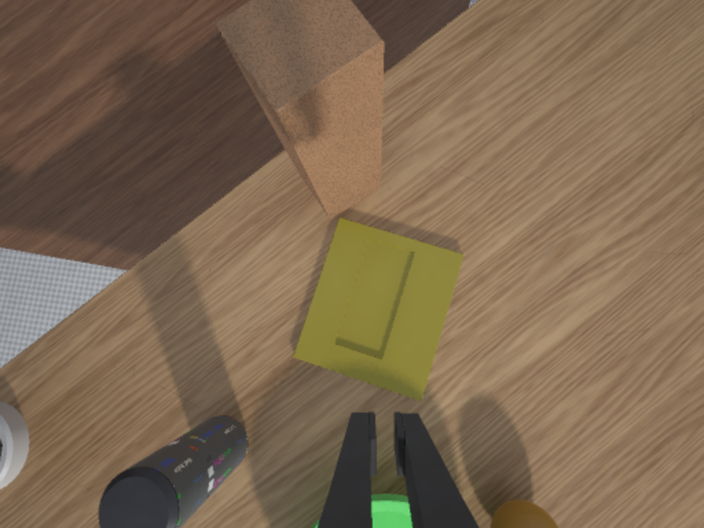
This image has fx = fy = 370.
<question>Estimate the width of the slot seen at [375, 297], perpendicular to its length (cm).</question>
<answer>4.8 centimetres</answer>
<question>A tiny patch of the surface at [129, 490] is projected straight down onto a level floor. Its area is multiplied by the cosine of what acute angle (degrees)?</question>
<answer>0 deg</answer>
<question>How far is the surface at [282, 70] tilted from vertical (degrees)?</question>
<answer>90 deg</answer>
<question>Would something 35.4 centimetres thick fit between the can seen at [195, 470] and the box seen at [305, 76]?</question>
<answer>nope</answer>
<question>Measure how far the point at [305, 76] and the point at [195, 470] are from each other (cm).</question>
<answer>26.8 centimetres</answer>
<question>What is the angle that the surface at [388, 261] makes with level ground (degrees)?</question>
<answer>0 deg</answer>
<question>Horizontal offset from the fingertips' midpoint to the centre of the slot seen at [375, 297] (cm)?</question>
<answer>6.0 centimetres</answer>
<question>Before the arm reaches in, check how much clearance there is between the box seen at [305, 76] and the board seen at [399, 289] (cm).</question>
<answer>0.5 centimetres</answer>
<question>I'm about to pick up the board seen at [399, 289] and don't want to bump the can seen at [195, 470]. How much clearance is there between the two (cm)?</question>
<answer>8.2 centimetres</answer>
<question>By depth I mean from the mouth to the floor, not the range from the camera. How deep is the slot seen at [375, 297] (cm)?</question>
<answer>0.4 centimetres</answer>
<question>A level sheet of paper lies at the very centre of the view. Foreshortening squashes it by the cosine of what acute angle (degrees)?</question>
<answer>9 deg</answer>
